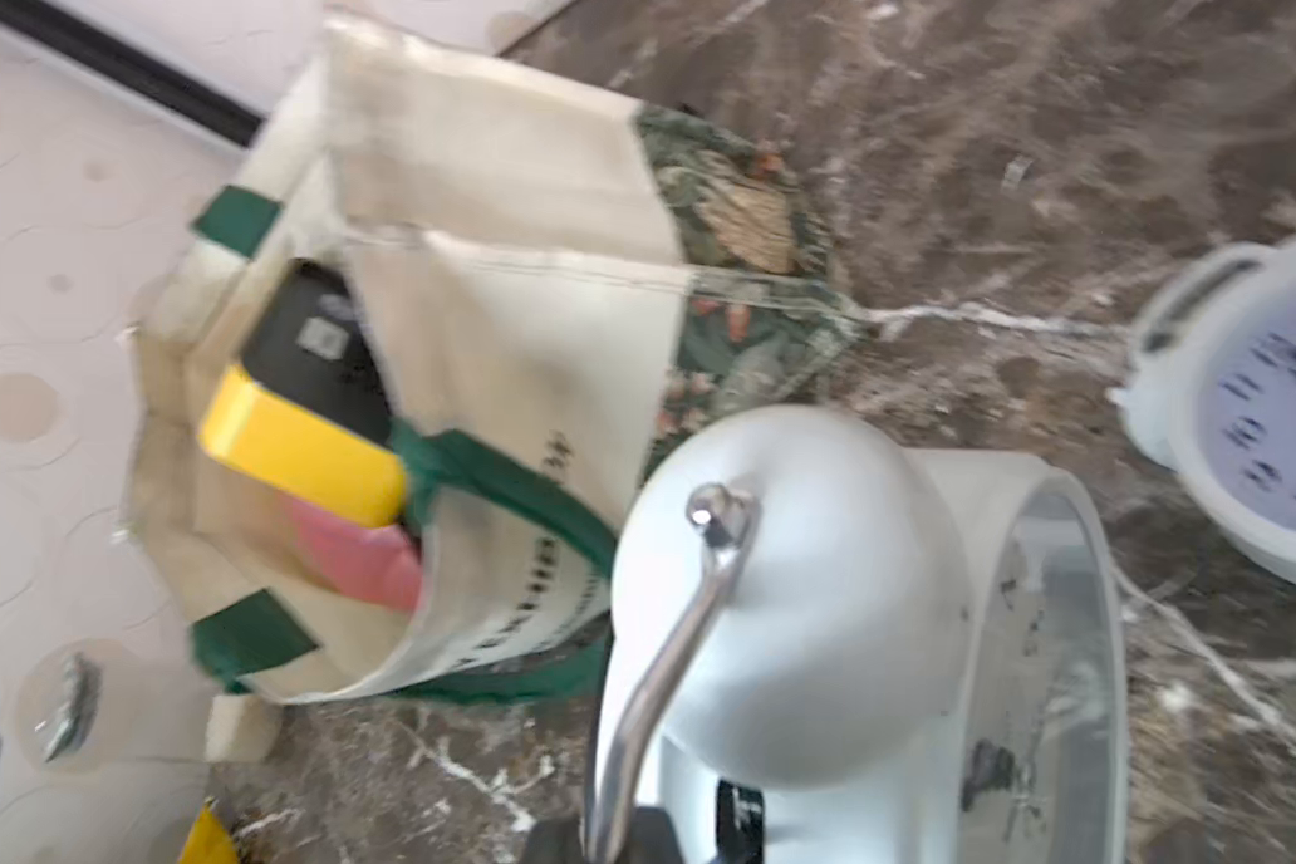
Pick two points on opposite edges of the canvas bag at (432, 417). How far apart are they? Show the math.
Physical size ≈ 30.2 cm
Edges: (247, 691), (645, 104)
Size in the image = √((645 − 247)² + (691 − 104)²) = 709 px
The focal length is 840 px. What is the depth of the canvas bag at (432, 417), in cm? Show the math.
Depth = focal length × physical size ÷ size in the image = 840 × 30.2 ÷ 709 = 35.8 cm
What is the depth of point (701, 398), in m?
0.377
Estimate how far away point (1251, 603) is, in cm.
26.4
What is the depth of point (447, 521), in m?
0.274
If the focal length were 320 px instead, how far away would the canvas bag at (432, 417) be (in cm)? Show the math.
Depth = focal length × physical size ÷ size in the image = 320 × 30.2 ÷ 709 = 13.6 cm
